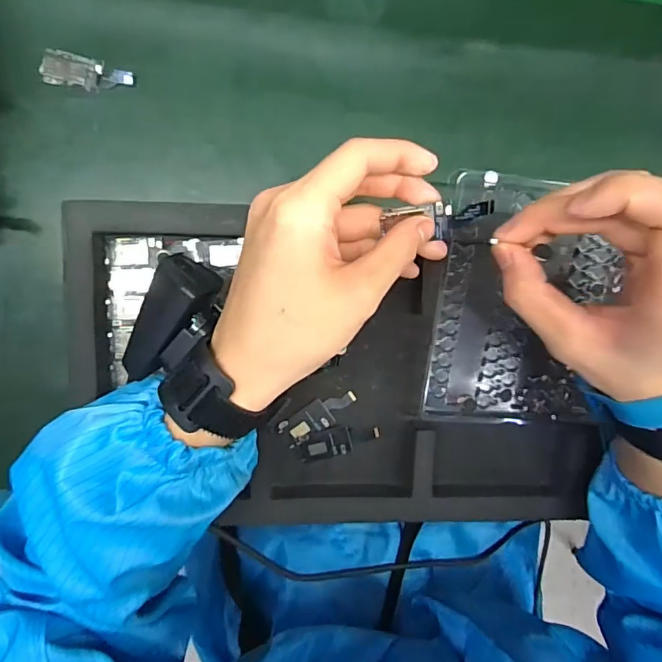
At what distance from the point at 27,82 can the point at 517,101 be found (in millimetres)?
343

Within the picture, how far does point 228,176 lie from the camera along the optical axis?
1.179 feet

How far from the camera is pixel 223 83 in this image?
0.36 metres

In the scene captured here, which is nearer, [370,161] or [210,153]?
[370,161]

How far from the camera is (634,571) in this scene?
12.37 inches

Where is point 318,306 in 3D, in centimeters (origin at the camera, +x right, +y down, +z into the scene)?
(-0.6, -1.1, 23.1)

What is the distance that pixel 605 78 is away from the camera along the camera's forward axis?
0.37 meters

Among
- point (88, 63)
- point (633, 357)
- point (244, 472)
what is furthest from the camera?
point (88, 63)

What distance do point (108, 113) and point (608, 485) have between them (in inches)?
16.55

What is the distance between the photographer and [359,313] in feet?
0.79

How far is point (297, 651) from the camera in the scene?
0.31m

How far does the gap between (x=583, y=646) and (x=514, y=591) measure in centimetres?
14.5

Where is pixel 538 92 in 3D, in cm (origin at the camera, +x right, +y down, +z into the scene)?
(15.1, -17.4, 36.1)

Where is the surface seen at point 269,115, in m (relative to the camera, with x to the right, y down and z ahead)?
(-0.045, -0.158, 0.363)

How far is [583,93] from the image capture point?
37.0cm

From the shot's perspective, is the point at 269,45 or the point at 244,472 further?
the point at 269,45

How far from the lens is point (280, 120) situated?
364mm

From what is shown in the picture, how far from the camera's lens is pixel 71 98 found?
34.2cm

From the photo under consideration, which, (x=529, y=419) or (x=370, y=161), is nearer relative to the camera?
(x=370, y=161)

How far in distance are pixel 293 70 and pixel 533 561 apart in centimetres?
51.6

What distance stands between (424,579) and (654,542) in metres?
0.22

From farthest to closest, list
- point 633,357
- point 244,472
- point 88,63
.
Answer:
1. point 88,63
2. point 244,472
3. point 633,357

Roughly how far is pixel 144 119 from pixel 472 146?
9.40 inches
